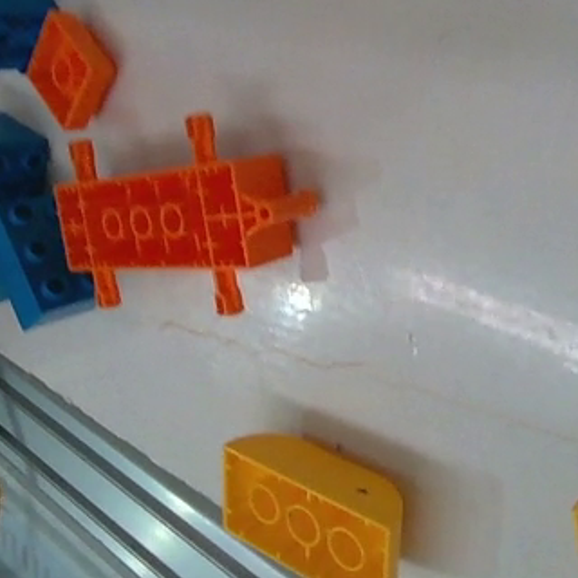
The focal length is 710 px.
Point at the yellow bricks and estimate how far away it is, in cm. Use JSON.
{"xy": [313, 522], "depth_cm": 20.7}
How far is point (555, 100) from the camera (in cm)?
16.2
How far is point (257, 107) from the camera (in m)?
0.22
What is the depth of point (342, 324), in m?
0.21
